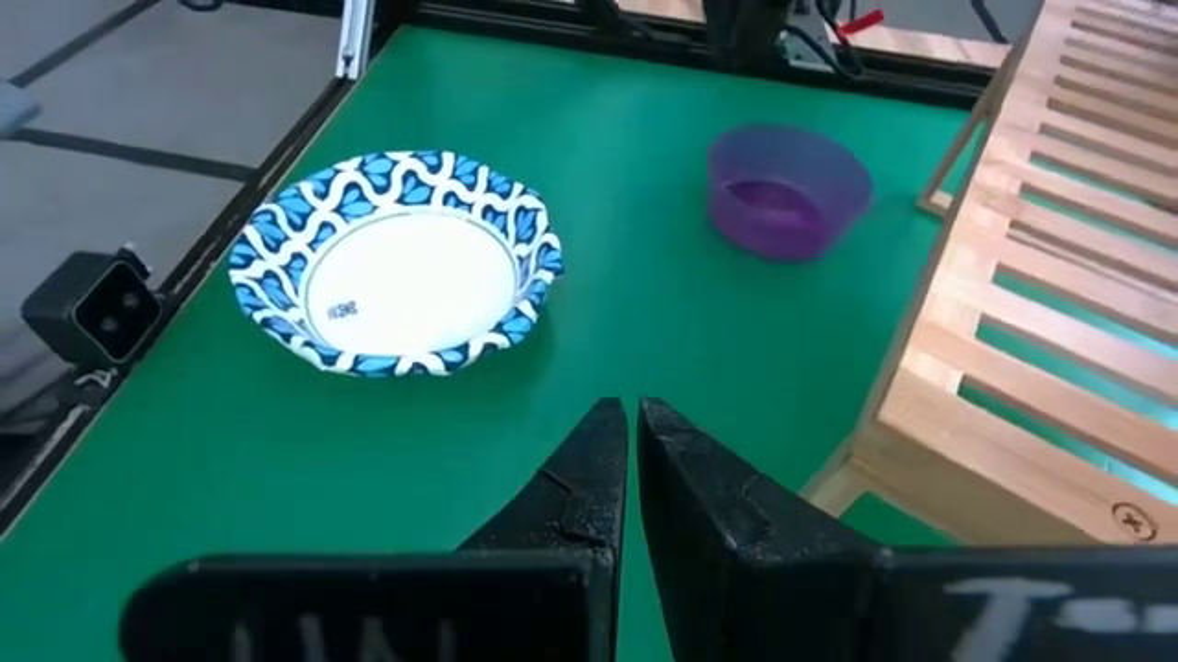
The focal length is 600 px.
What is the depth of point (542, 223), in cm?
36.5
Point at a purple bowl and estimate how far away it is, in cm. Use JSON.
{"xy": [786, 177], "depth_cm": 47.6}
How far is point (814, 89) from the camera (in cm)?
60.1
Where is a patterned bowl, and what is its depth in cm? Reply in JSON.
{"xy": [398, 263], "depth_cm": 38.7}
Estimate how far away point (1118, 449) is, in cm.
14.2
